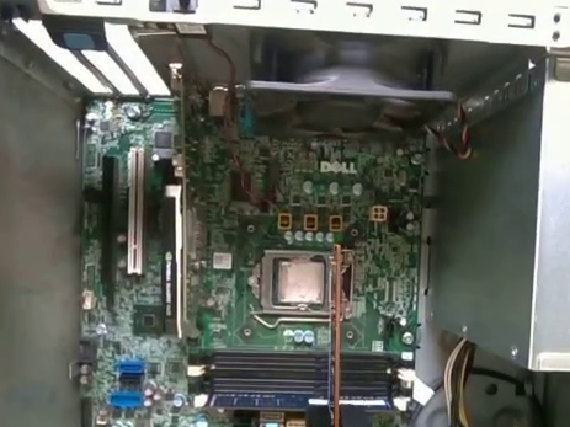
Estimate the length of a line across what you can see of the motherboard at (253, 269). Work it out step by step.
True size ~ 24.4 cm
Opposite edges: (83, 261), (419, 278)
Size in the image = sqrt((419 - 83)**2 + (278 - 261)**2) = 336 px
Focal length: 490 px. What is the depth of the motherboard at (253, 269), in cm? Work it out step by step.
Depth = focal length * true size / size in the image = 490 * 24.4 / 336 = 35.6 cm
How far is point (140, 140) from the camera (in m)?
0.345
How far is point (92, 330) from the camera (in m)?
0.352
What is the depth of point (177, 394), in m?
0.357
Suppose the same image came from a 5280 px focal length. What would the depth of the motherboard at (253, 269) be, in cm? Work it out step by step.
Depth = focal length * true size / size in the image = 5280 * 24.4 / 336 = 383.4 cm
